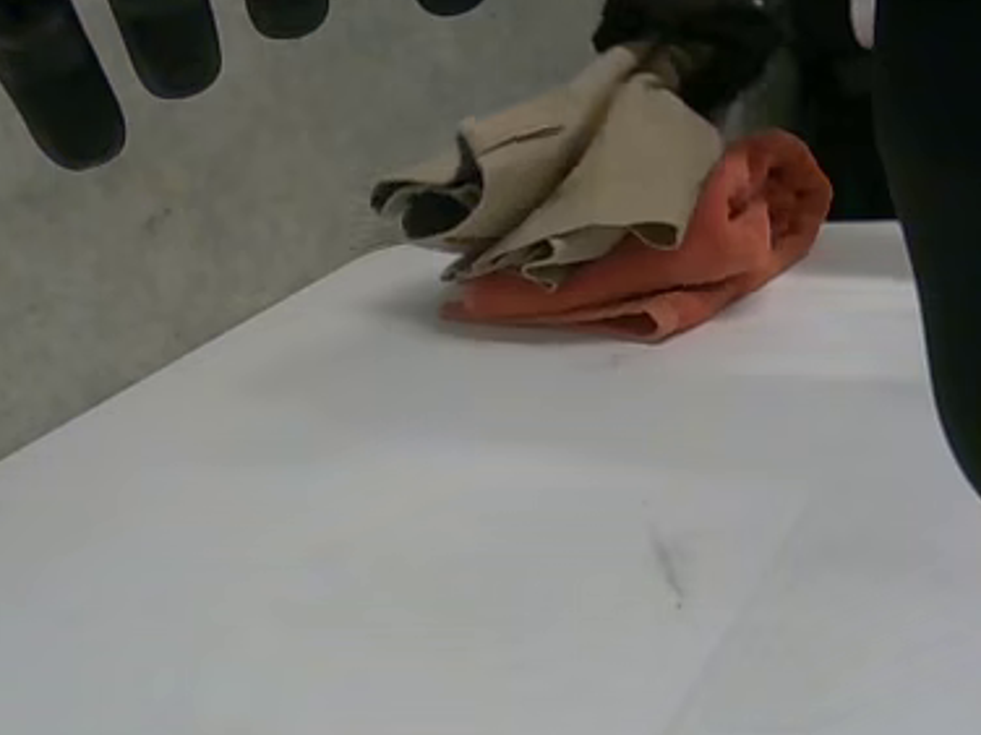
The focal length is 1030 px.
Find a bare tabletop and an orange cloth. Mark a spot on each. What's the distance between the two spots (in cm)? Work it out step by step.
Bare tabletop: at (293, 663), depth: about 40.4 cm
Orange cloth: at (684, 259), depth: about 58.5 cm
Difference in the image plane: about 26.4 cm
Depth difference = 58.5 - 40.4 = 18.1 cm
Straight-line distance = sqrt(difference in the image plane^2 + depth difference^2) = sqrt(26.4^2 + 18.1^2) = 32.0 cm
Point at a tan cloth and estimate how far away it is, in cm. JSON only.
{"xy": [593, 165], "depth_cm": 59.3}
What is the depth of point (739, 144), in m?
0.604
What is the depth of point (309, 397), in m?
0.666
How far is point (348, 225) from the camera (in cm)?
96.9
